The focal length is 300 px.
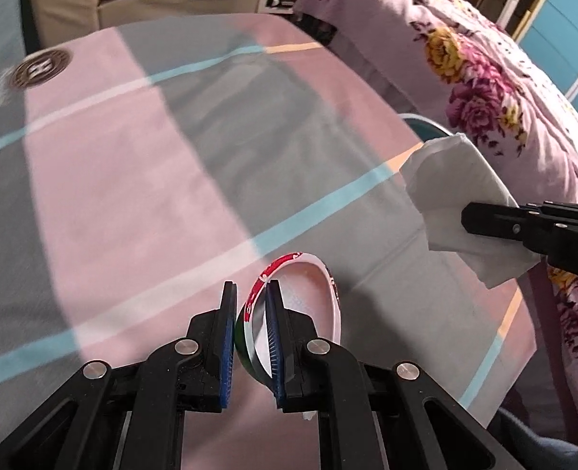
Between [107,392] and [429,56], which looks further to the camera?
[429,56]

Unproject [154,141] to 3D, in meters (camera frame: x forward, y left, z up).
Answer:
(0.210, 0.106, 0.075)

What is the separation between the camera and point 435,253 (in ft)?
0.802

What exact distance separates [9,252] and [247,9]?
1.235m

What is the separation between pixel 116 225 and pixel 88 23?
100.9 cm

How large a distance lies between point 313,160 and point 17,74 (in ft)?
1.200

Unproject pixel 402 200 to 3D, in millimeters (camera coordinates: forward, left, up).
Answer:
(259, -107, 30)

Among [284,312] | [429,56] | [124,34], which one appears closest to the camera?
[284,312]

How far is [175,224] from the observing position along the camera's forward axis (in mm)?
187

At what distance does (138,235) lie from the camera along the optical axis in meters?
0.175

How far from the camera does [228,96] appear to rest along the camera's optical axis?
0.256 meters

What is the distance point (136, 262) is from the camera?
16.7 cm

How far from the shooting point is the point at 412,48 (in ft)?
1.665

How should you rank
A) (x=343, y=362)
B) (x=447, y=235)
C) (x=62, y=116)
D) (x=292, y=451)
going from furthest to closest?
(x=62, y=116) > (x=447, y=235) > (x=292, y=451) > (x=343, y=362)

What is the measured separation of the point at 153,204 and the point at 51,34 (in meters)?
1.017

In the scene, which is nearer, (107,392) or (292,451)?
(107,392)

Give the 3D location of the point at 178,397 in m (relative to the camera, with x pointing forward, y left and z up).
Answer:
(0.064, 0.027, -0.043)

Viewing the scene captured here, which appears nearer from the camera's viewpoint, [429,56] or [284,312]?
[284,312]

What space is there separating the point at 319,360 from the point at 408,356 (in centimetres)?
15.3

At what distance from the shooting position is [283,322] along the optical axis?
9.3 cm

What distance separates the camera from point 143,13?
2.381 feet

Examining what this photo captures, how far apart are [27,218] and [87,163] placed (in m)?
0.065

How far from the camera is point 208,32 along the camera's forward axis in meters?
0.307
